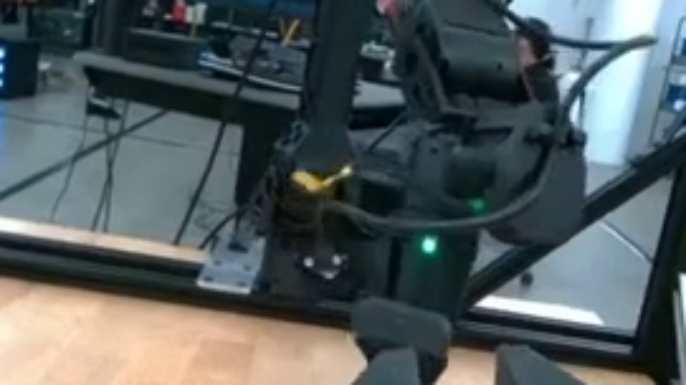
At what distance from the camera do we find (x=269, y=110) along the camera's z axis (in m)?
1.27

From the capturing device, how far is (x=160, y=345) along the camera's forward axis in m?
0.67

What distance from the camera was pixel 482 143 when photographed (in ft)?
1.56

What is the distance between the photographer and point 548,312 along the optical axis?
0.87 metres

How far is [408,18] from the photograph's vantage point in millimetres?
531

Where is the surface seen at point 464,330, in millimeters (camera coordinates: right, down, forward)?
(117, 132, 775)

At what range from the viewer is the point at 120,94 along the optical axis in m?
1.40

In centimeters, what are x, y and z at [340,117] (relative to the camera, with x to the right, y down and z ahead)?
(-0.1, -6.3, 70.5)

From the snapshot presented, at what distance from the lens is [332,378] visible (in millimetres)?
659

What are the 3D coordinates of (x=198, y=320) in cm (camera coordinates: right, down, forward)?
(-12.7, 11.4, 73.0)

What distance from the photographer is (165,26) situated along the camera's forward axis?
1.51 m

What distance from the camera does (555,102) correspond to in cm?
48.1
